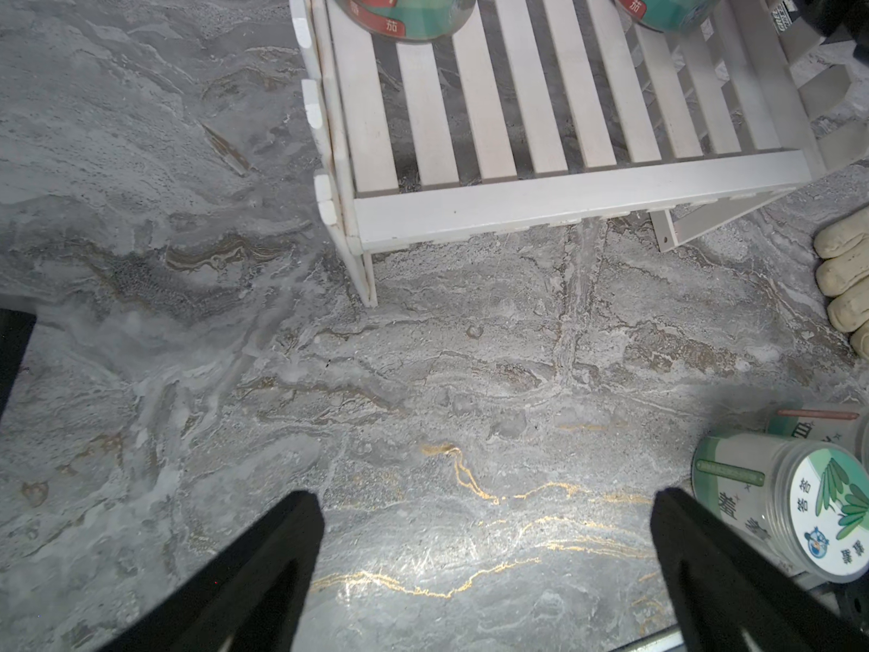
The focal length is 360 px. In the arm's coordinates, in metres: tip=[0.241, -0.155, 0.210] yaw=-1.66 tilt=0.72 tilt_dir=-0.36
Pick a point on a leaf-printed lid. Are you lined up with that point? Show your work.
Leaf-printed lid: at (833, 508)
Where the gripper would land if it went straight down: (430, 434)
Error right in the picture ≈ 0.269 m
Error up in the picture ≈ -0.045 m
Picture right, in the arm's axes = (cos(yaw), sin(yaw)) = (cos(-1.66), sin(-1.66)) = (-0.089, -0.996)
Picture up, in the arm's axes = (-sin(yaw), cos(yaw)) = (0.996, -0.089)
Move = error right × picture right + error up × picture up = 0.269 × (-0.089, -0.996) + (-0.045) × (0.996, -0.089) = (-0.069, -0.264) m
Goal = tip + move = (0.241, -0.155) + (-0.069, -0.264) = (0.172, -0.419) m
Length of the move = √((-0.069)² + (-0.264)²) = 0.273 m
Lined up (within 0.02 m)? 0.273 ≥ 0.02, so no
